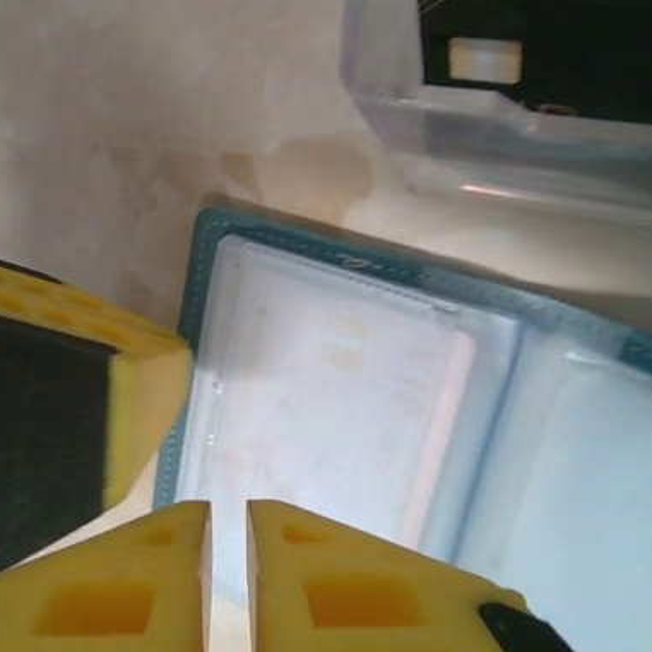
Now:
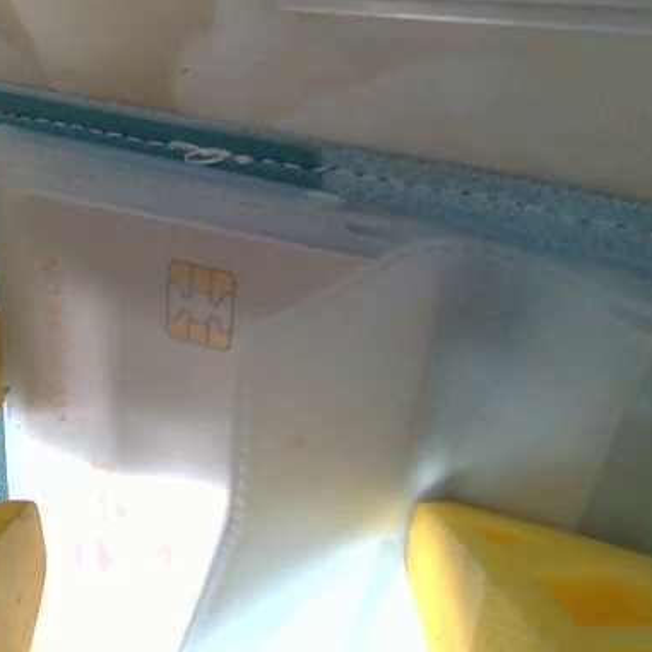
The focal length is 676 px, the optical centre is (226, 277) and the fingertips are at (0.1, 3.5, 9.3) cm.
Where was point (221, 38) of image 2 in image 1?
[373, 203]
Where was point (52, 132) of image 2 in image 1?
[265, 242]
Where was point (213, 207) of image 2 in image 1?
[358, 290]
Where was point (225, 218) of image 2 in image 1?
[366, 296]
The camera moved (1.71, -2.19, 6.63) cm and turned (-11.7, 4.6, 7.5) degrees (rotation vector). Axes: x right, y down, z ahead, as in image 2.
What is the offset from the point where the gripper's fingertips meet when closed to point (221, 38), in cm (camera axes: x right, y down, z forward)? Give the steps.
In image 1: (373, 203)
Lens distortion: small
With the camera's turn undone = (373, 203) rotated by (11.7, -4.6, -7.5) degrees = (302, 44)
Parallax in x = 302 − 221 = 81 px
Pixels from centre = 302 − 226 = 76 px
Depth = (focal length × move right − pixels from centre × move ahead) / parallax = (676 × 1.71 − 76 × 6.63) / 81 = (1155.96 − 503.88) / 81 = 652.08 / 81 = 8.1 cm
Right of the camera = (x − centre x) × depth / focal length = (221 − 226) × 8.1 / 676 = -0.1 cm
Down from the camera = (y − centre y) × depth / focal length = (38 − 277) × 8.1 / 676 = -2.9 cm
Offset = (right, down, depth) − fingertips = (-0.1, -2.9, 8.1) − (0.1, 3.5, 9.3) = (-0.2, -6.4, -1.2) cm
Between the fingers? no
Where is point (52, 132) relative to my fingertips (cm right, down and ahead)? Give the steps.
In image 1: (265, 242)
Lens distortion: small
With the camera's turn undone = (265, 242) rotated by (11.7, -4.6, -7.5) degrees = (197, 99)
Parallax in x = 197 − 52 = 145 px
Pixels from centre = 197 − 226 = -29 px
Depth = (focal length × move right − pixels from centre × move ahead) / parallax = (676 × 1.71 − (-29) × 6.63) / 145 = (1155.96 − (-192.27)) / 145 = 1348.23 / 145 = 9.3 cm
Right of the camera = (x − centre x) × depth / focal length = (52 − 226) × 9.3 / 676 = -2.4 cm
Down from the camera = (y − centre y) × depth / focal length = (132 − 277) × 9.3 / 676 = -2.0 cm
Offset = (right, down, depth) − fingertips = (-2.4, -2.0, 9.3) − (0.1, 3.5, 9.3) = (-2.5, -5.5, 0.0) cm
Between the fingers? no
